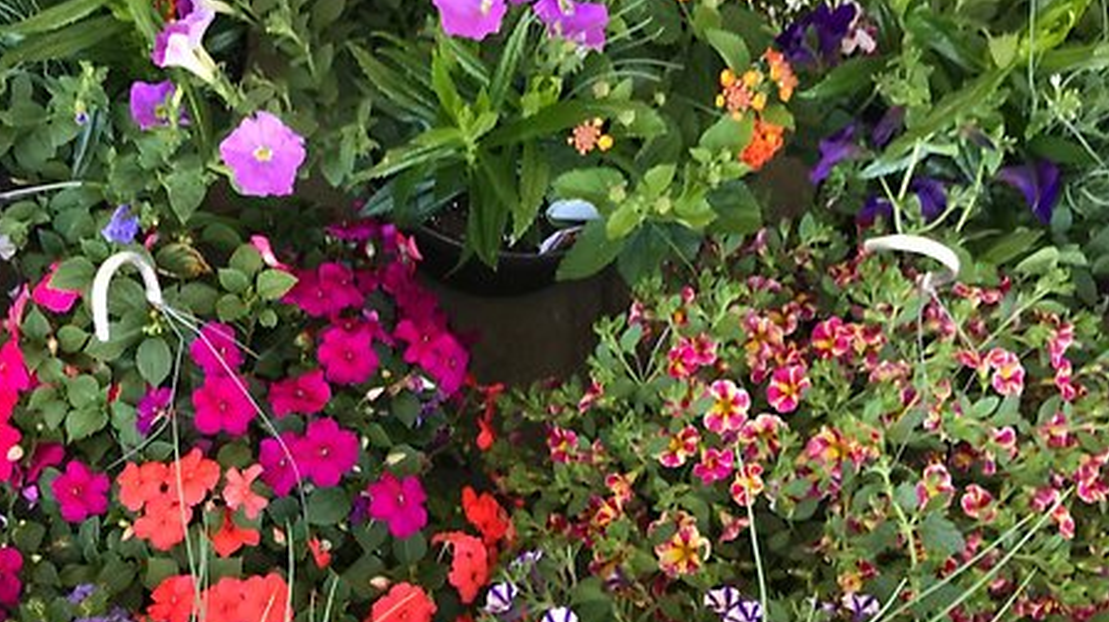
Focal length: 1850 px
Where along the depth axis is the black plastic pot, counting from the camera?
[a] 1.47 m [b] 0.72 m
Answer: a
